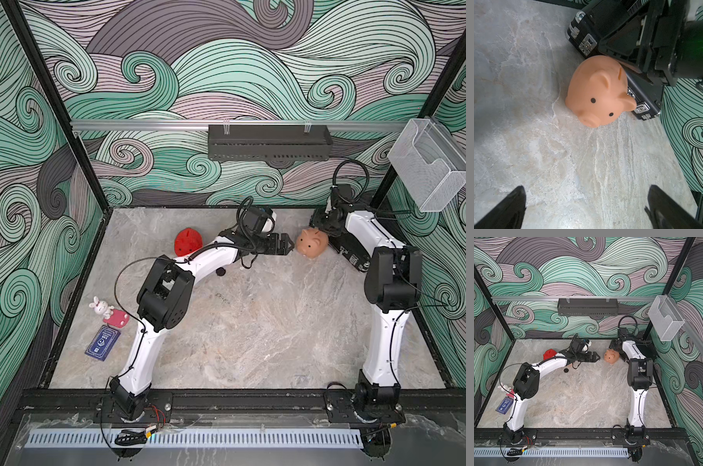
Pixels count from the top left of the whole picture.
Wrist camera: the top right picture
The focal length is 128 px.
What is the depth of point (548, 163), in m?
0.211
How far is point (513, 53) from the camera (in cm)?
22.3
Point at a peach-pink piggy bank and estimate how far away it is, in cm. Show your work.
Position in the image: (596, 92)
Opposite edges: (581, 63), (613, 121)
Size in the image = sqrt((613 - 581)**2 + (121 - 63)**2) = 66 px
Real size ~ 10.6 cm
Depth = focal length * real size / size in the image = 128 * 10.6 / 66 = 20.6 cm
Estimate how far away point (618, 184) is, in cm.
28.6
